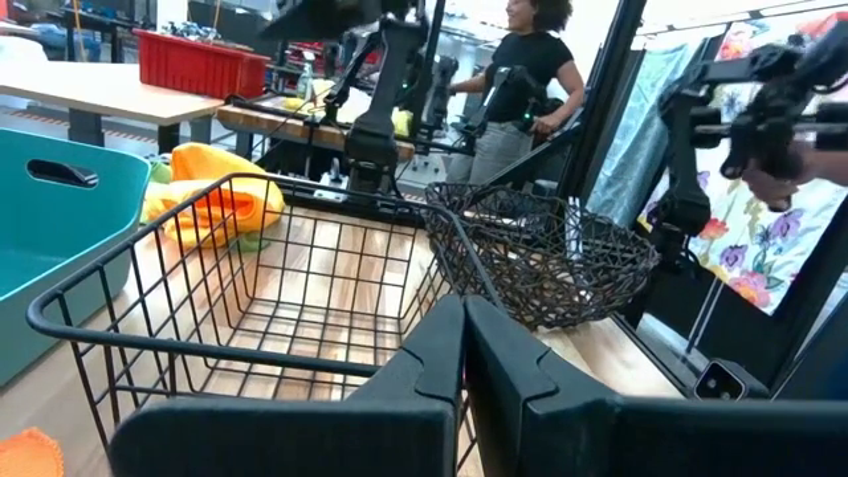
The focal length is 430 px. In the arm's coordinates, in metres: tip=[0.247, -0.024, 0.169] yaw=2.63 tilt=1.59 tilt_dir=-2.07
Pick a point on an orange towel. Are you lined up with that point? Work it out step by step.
Orange towel: at (31, 452)
Going straight down, the gripper lands: below the image
Error right in the image ≈ -0.181 m
Error up in the image ≈ 0.069 m
Image right, in the arm's axes = (cos(yaw), sin(yaw)) = (cos(2.63), sin(2.63)) = (-0.872, 0.490)
Image up, in the arm's axes = (-sin(yaw), cos(yaw)) = (-0.490, -0.872)
Move = error right × image right + error up × image up = -0.181 × (-0.872, 0.490) + 0.069 × (-0.490, -0.872) = (0.124, -0.149) m
Target = tip + move = (0.247, -0.024) + (0.124, -0.149) = (0.371, -0.173) m
Distance to move = √(0.124² + (-0.149)²) = 0.194 m
Lined up (within 0.02 m)? 0.194 ≥ 0.02, so no
